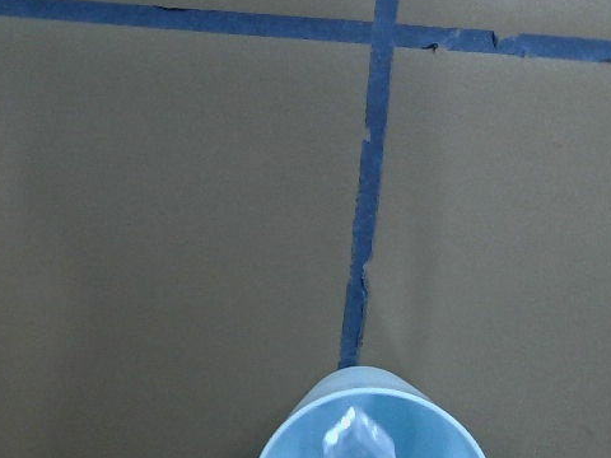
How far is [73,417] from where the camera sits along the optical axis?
268 mm

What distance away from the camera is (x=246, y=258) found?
26.4 centimetres

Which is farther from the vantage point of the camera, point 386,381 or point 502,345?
point 502,345

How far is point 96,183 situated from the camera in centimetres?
26.9

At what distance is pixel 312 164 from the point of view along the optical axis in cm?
26.2

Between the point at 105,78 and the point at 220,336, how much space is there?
12.8cm

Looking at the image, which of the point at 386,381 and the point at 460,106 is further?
the point at 460,106

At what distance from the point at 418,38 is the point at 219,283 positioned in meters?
0.139

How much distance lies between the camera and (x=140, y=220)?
26.8 centimetres

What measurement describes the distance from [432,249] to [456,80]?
0.074 meters

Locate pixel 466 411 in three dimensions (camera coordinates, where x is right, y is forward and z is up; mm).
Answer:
(71, 256, -81)

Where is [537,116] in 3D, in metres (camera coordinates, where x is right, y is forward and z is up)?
(0.100, 0.256, 0.049)

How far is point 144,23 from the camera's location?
269 mm

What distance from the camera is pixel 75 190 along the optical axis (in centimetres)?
27.0

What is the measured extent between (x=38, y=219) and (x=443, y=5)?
0.204m

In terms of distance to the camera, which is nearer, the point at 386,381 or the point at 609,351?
the point at 386,381

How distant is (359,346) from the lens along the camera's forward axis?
0.259m

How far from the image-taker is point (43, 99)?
0.272 meters

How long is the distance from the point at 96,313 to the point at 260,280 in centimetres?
7.7

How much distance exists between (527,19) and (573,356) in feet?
0.484

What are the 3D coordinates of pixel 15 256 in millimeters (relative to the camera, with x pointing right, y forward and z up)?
(-133, 271, -13)
